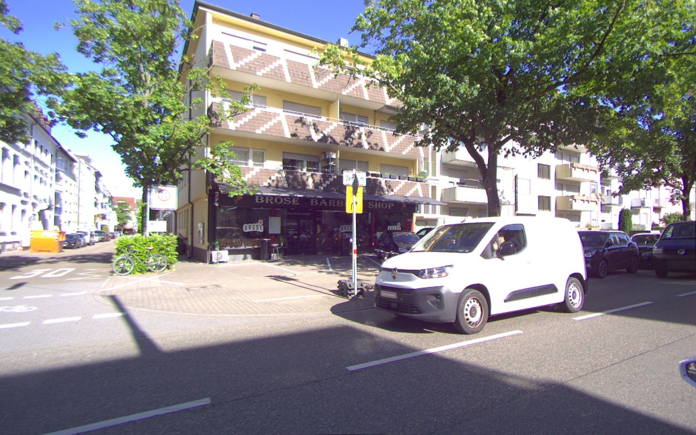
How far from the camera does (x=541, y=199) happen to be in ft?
109

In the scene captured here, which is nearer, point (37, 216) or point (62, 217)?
point (37, 216)

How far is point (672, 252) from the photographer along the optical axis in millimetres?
12066

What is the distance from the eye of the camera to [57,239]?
28993 millimetres

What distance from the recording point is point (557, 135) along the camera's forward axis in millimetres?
9631

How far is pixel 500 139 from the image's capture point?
37.8ft

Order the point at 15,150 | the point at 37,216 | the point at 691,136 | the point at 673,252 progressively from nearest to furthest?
the point at 673,252 < the point at 691,136 < the point at 15,150 < the point at 37,216

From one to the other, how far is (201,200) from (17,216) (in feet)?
80.4

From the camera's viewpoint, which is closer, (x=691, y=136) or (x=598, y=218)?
(x=691, y=136)

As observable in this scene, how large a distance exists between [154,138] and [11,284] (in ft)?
19.7

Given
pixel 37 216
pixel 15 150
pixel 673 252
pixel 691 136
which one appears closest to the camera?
pixel 673 252

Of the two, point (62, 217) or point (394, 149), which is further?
point (62, 217)

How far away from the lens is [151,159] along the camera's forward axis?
44.8ft

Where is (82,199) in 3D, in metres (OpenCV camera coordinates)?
(-49.23, -3.63, 65.51)

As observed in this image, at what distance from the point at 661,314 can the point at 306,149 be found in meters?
17.0

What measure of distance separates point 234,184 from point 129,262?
15.4 ft

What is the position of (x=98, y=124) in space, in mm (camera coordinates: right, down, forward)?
(-10695, -3889, 15125)

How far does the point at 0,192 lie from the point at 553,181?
150 ft

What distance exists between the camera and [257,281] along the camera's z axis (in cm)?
1061

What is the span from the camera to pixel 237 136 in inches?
720

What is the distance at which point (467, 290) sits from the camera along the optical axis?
5317 millimetres

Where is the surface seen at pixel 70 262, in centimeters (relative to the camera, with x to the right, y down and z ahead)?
(-1516, 220, 1933)

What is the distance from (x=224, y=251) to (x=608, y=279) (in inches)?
619
